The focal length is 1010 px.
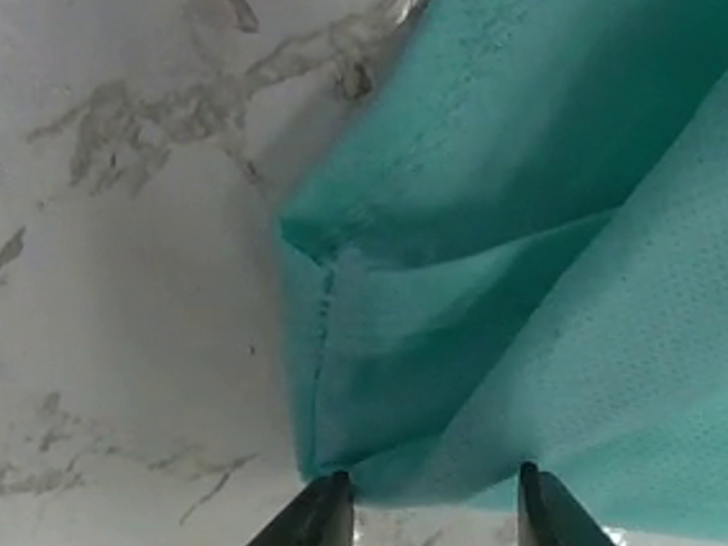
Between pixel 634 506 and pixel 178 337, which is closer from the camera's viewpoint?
pixel 178 337

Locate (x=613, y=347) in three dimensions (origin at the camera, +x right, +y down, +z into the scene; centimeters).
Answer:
(3.6, 1.1, 14.4)

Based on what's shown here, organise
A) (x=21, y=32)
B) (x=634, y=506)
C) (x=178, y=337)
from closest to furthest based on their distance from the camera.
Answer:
(x=21, y=32)
(x=178, y=337)
(x=634, y=506)

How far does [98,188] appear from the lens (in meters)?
0.130

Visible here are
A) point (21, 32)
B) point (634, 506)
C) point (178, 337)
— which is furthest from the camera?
point (634, 506)

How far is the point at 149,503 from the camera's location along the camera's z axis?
0.502ft

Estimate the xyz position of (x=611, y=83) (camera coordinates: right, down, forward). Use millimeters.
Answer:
(33, -25, 133)

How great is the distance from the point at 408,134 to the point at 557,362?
0.130 feet

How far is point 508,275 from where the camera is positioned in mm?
142

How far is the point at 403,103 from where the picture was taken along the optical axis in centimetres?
13.0

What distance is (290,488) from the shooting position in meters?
0.157

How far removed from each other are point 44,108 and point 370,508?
7.9 cm

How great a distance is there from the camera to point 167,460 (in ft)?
0.492

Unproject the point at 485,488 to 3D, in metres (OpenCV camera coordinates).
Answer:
(0.019, 0.034, 0.157)

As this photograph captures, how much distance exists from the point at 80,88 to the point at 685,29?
0.250ft

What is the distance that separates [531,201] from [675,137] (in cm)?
2.1

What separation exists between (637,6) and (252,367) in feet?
0.235

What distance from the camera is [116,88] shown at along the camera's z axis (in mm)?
124

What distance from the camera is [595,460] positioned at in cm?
15.9

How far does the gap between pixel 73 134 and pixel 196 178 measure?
1.5 cm

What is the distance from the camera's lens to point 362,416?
15.0 cm

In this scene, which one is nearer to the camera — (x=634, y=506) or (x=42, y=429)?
(x=42, y=429)

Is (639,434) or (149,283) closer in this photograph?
(149,283)
